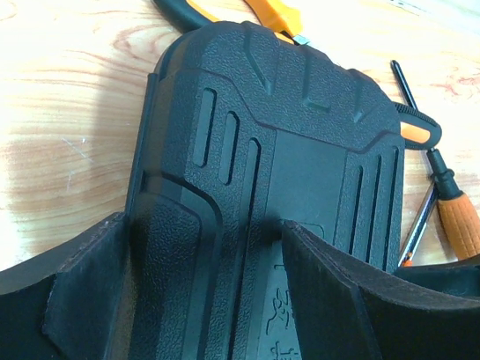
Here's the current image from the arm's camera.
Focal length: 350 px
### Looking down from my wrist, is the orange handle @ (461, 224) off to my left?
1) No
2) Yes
1

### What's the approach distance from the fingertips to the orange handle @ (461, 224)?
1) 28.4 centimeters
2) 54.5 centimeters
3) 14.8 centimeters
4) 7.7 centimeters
4

